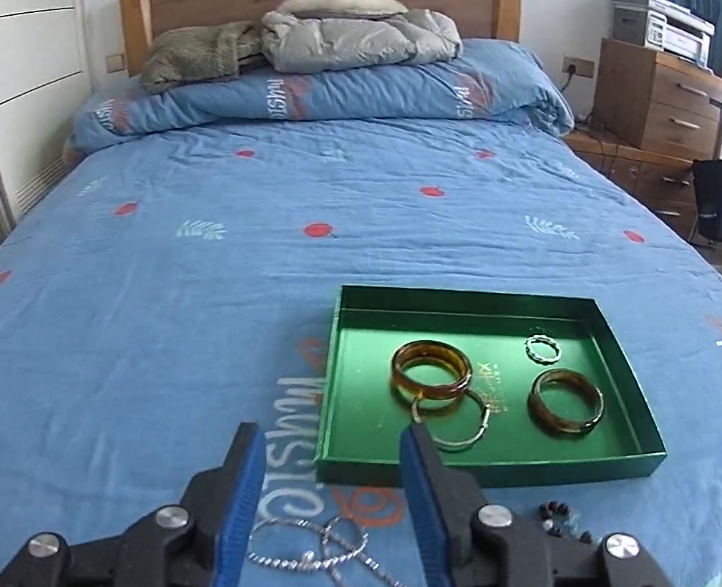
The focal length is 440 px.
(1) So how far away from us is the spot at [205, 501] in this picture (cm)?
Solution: 8 cm
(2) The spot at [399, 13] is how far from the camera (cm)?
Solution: 123 cm
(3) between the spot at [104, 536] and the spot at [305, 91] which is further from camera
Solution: the spot at [305, 91]
